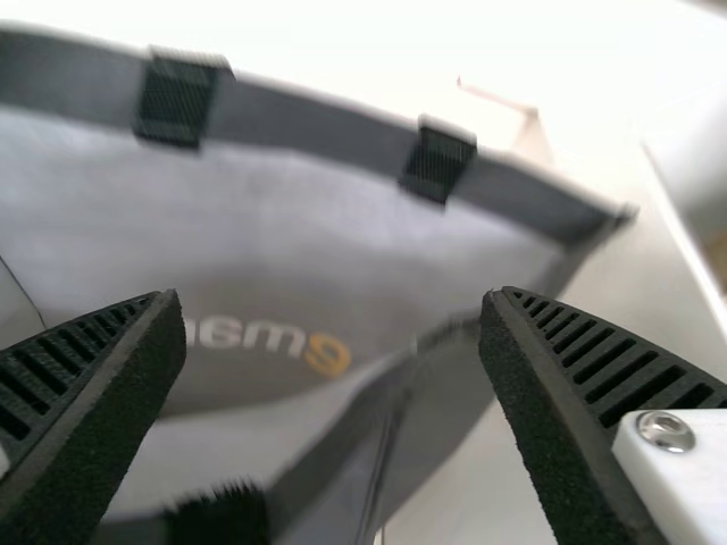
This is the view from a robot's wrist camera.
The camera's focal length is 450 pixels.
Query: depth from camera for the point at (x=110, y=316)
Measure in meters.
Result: That's 0.100 meters.
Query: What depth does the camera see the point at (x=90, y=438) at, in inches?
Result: Close to 2.9 inches.
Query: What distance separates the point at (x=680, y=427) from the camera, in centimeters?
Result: The camera is 6.1 centimeters from the point at (x=680, y=427).
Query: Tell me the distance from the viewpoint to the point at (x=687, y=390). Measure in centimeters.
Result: The camera is 7.3 centimeters from the point at (x=687, y=390).
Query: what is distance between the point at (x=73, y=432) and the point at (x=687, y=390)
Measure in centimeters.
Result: Best guess: 10.0 centimeters.
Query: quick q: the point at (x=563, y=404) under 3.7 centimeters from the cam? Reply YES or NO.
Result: NO.
